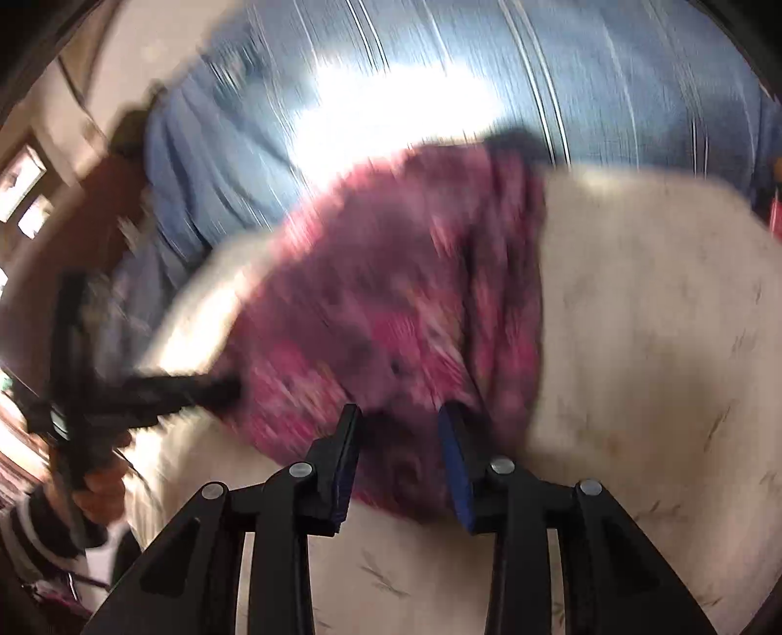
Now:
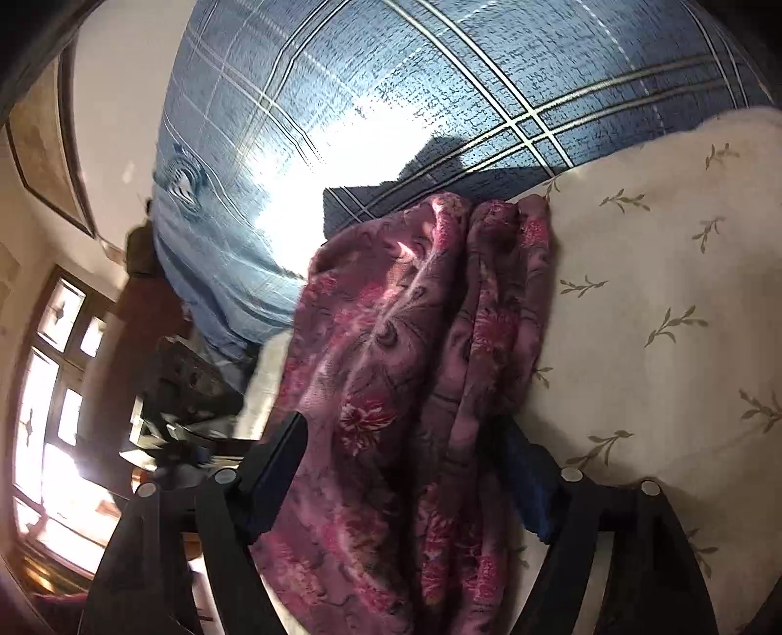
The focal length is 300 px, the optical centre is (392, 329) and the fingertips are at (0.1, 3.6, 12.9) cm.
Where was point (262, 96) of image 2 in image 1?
[367, 21]
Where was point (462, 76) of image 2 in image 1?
[529, 84]
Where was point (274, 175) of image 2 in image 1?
[337, 86]
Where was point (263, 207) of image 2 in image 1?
[308, 107]
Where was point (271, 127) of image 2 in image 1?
[359, 47]
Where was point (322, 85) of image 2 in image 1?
[425, 37]
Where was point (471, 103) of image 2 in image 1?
[527, 104]
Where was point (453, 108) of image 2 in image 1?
[514, 99]
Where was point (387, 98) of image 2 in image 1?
[472, 69]
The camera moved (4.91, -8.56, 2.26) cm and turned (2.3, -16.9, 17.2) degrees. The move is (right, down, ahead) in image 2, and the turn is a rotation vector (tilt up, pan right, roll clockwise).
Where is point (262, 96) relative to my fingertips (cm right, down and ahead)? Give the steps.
Same point in image 1: (367, 21)
Lens distortion: too large to triangulate
Depth by eye ≈ 16.5 cm
Right of the camera ≈ -10.2 cm
Down from the camera ≈ -18.4 cm
Offset = (right, down, depth) − fingertips = (-10.2, -18.4, 16.5) − (0.1, 3.6, 12.9) = (-10.3, -22.0, 3.6) cm
Between the fingers? no
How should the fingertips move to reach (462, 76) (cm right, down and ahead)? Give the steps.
Same point in image 1: (529, 84)
Lens distortion: too large to triangulate
Depth by eye ≈ 11.2 cm
Right of the camera ≈ 3.7 cm
Down from the camera ≈ -13.3 cm
Offset = (right, down, depth) − fingertips = (3.7, -13.3, 11.2) − (0.1, 3.6, 12.9) = (3.6, -16.9, -1.7) cm
Between the fingers? no
